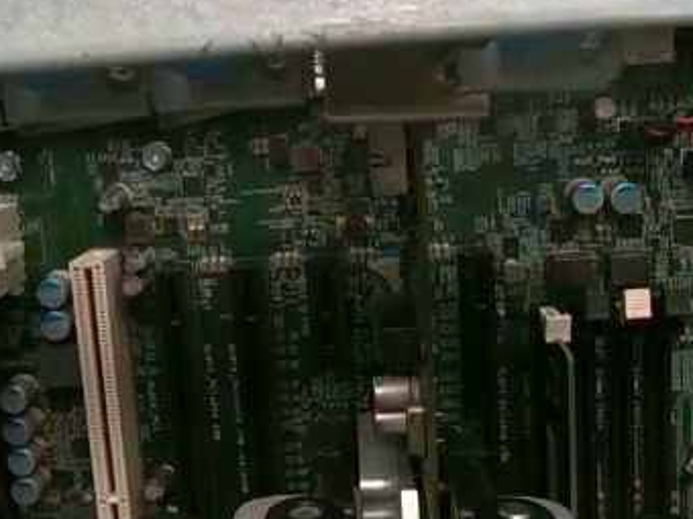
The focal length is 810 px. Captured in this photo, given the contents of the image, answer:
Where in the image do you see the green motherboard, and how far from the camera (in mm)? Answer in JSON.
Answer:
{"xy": [677, 245], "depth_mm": 218}

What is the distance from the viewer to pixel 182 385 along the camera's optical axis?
0.750 feet

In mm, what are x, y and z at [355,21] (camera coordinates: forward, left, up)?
(64, -1, 19)

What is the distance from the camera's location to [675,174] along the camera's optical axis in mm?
214

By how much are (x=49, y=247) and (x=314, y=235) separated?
0.241ft

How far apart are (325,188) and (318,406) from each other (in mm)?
62

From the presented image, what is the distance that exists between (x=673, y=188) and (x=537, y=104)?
44mm

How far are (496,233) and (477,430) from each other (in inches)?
2.21

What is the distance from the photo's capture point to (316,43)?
65mm

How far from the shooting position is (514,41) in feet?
0.33

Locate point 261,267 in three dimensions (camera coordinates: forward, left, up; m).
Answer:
(0.221, 0.023, -0.002)

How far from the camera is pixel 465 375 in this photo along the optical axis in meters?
0.23

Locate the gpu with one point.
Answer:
(398, 306)

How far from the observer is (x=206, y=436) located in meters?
0.23

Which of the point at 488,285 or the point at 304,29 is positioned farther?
the point at 488,285

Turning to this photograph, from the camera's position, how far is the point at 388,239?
8.65 inches

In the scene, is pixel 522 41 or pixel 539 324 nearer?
pixel 522 41

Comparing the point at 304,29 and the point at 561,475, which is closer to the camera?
the point at 304,29

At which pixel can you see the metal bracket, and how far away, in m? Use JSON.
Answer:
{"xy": [402, 78], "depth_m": 0.100}

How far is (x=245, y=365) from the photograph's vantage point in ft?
0.74
